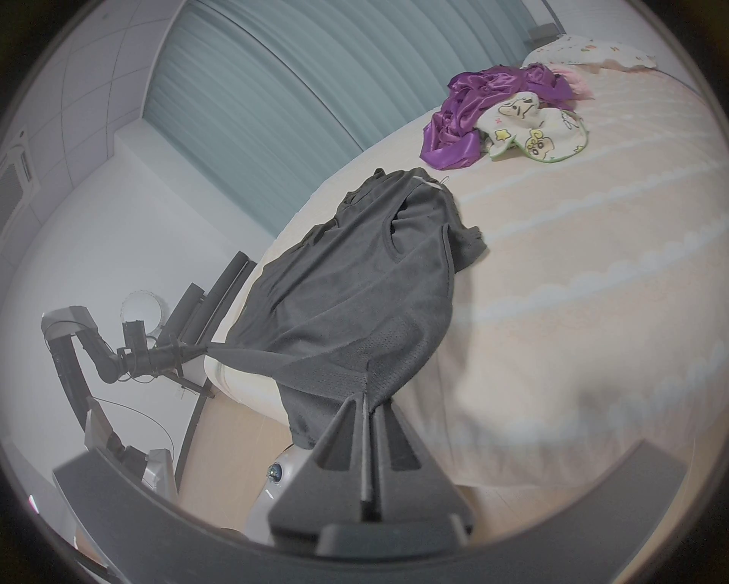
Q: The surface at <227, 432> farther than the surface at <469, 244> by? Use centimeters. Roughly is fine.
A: Roughly 89 cm.
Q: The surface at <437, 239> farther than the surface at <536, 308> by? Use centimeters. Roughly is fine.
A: Roughly 6 cm.
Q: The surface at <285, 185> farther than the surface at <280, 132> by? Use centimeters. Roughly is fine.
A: Roughly 47 cm.
